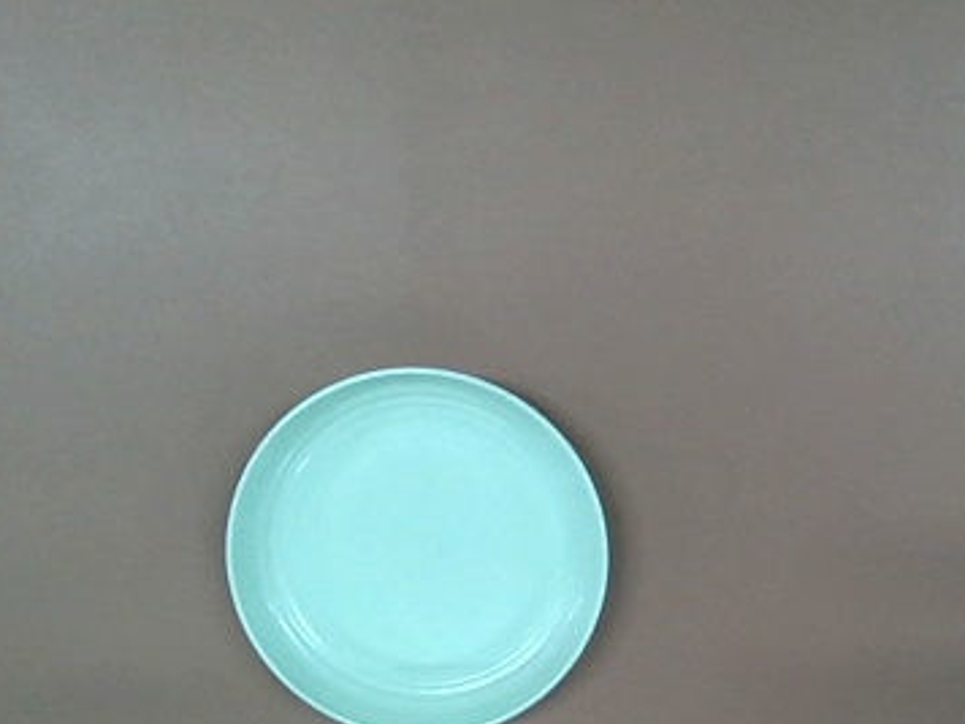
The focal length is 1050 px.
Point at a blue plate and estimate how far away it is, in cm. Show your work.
Location: (418, 538)
Edge pixels: (229, 554), (608, 554)
Size in the image = 608 - 229 = 379 px
True size: about 19.8 cm
Distance from the camera = focal length * true size / size in the image = 1050 * 19.8 / 379 = 54.9 cm
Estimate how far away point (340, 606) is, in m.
0.569
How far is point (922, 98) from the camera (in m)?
0.535
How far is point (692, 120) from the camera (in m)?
0.536
